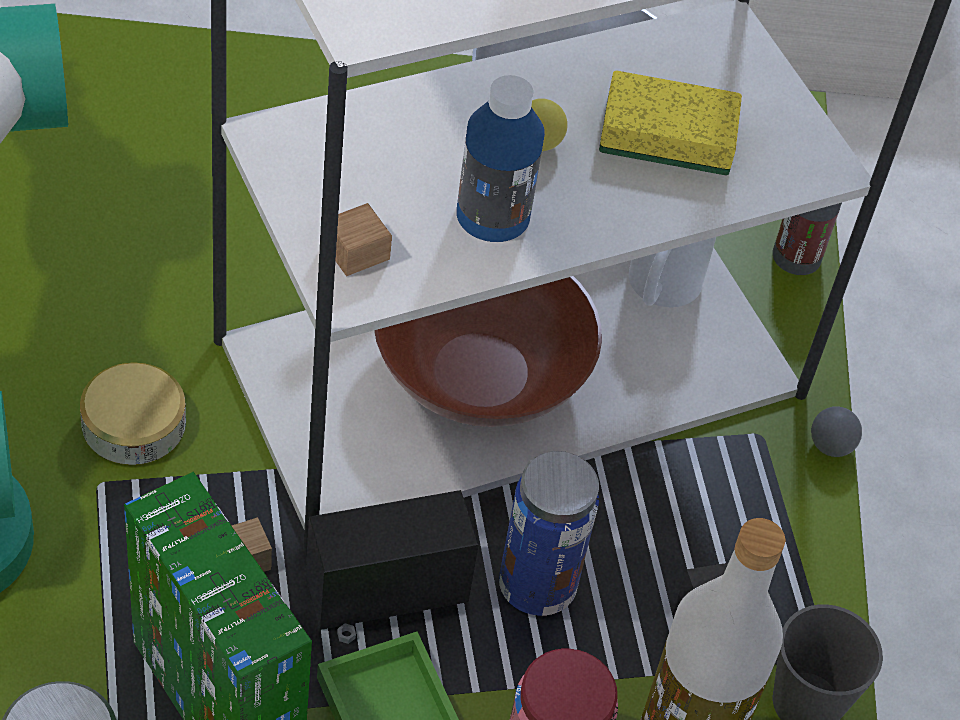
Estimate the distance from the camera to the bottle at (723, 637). 4.6 ft
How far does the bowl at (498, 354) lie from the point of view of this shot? 5.8 ft
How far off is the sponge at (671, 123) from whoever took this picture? 5.1 ft
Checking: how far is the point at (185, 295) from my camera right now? 5.9 ft
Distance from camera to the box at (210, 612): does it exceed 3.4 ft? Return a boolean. True
